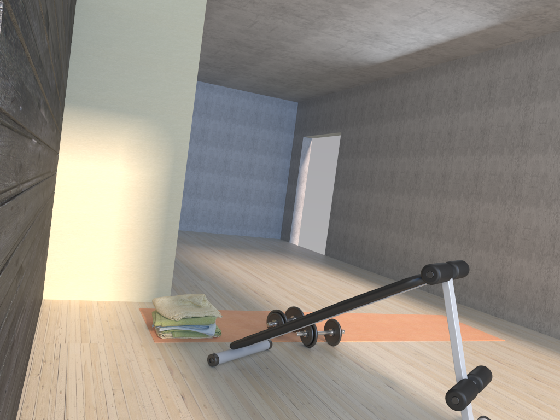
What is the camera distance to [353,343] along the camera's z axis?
10.8 feet

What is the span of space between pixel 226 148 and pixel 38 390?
24.4 ft

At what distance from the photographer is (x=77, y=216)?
3.41m

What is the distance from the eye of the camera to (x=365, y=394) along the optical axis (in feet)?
8.02

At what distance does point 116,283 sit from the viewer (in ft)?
11.7

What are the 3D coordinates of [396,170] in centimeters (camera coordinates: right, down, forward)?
(157, -53, 653)

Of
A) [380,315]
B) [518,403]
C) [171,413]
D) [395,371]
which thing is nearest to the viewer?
[171,413]

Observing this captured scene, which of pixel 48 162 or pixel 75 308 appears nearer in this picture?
pixel 48 162

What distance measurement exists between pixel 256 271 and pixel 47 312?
9.21 ft

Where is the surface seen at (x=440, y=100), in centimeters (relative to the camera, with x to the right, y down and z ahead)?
(195, -133, 588)

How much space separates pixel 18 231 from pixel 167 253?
2.65 m

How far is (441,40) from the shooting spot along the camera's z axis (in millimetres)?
5154

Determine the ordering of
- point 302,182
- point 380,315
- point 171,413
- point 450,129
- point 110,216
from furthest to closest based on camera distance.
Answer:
point 302,182
point 450,129
point 380,315
point 110,216
point 171,413

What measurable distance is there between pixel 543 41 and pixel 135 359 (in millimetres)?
4575

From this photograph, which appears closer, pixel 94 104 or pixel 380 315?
pixel 94 104

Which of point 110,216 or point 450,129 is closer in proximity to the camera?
point 110,216

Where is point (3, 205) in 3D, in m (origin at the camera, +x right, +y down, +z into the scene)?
(-0.43, -0.01, 0.76)

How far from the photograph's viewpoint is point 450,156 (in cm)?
562

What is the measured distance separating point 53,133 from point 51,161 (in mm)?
166

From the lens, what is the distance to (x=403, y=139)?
647 centimetres

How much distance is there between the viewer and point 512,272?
4696mm

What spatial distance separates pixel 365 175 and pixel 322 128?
5.82 feet

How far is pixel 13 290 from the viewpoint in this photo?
3.57ft
